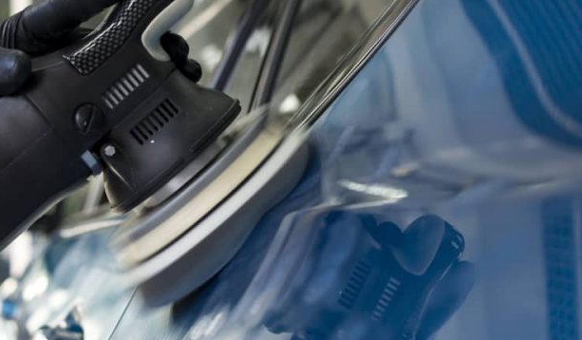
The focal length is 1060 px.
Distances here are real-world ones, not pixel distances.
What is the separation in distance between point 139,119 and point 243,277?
19 centimetres

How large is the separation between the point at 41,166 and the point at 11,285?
1.84 m

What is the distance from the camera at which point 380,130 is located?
2.18 feet

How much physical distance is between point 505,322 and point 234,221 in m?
0.26

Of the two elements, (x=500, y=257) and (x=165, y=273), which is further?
(x=165, y=273)

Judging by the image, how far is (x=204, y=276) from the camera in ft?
2.45

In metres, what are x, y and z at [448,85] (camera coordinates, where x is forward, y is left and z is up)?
(0.63, -0.09, 0.05)

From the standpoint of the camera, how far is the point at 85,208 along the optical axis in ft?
7.07

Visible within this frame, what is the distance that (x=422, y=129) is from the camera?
635 millimetres

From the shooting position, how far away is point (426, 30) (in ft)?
2.19

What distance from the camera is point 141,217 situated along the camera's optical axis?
0.80 m

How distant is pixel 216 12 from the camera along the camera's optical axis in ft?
5.79

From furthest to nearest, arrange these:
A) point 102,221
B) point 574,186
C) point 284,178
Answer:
point 102,221, point 284,178, point 574,186

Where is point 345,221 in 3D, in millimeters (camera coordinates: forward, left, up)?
(644, -32, -31)

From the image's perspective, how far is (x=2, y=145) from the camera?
84 centimetres

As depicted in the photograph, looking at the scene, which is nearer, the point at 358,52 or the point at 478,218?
the point at 478,218

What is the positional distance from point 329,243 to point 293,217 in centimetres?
6

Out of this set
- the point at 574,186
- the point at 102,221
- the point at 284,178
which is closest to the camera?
the point at 574,186

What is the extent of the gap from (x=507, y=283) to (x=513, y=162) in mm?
71

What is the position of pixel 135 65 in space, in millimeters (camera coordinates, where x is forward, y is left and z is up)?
(835, 123, 83)

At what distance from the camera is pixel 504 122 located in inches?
23.3

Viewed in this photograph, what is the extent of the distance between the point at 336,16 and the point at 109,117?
0.31 m

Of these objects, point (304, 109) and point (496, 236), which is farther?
point (304, 109)
